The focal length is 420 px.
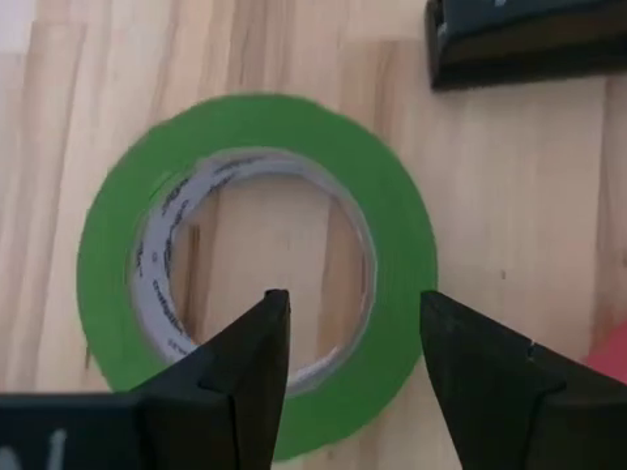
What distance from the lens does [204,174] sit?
147 mm

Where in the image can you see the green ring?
[257, 263]

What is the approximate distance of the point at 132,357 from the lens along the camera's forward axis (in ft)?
0.47

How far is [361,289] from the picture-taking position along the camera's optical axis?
0.15 meters

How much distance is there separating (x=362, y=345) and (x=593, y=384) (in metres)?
0.08

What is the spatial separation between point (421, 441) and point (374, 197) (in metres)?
0.09

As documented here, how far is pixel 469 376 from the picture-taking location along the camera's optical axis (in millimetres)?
78

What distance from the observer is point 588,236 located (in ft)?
0.47

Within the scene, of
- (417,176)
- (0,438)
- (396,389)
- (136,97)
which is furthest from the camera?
(136,97)

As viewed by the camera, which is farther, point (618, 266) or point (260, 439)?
point (618, 266)

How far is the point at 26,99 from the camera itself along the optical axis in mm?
184

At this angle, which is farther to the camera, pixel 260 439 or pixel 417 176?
pixel 417 176

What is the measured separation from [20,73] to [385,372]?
0.20 metres

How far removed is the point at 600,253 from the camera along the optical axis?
0.467 feet

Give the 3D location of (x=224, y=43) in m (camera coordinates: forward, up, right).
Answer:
(0.171, 0.077, -0.036)

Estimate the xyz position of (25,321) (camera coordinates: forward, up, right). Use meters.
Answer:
(0.176, -0.036, -0.120)

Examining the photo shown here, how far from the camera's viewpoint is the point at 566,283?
0.470 feet

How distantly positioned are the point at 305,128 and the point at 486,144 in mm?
67
